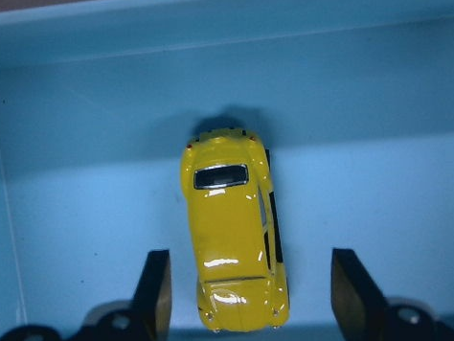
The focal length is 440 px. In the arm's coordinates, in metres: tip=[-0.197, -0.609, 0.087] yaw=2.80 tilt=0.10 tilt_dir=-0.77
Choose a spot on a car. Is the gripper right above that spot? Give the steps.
Car: at (227, 185)
Spot straight below the gripper: (253, 231)
Error right in the picture ≈ -0.012 m
Error up in the picture ≈ 0.021 m
Picture right, in the arm's axes = (cos(yaw), sin(yaw)) = (cos(2.80), sin(2.80)) = (-0.942, 0.335)
Picture up, in the arm's axes = (-sin(yaw), cos(yaw)) = (-0.335, -0.942)
Move = error right × picture right + error up × picture up = -0.012 × (-0.942, 0.335) + 0.021 × (-0.335, -0.942) = (0.004, -0.024) m
Goal = tip + move = (-0.197, -0.609) + (0.004, -0.024) = (-0.193, -0.633) m
Length of the move = √(0.004² + (-0.024)²) = 0.024 m
Lined up (within 0.02 m)? 0.024 ≥ 0.02, so no
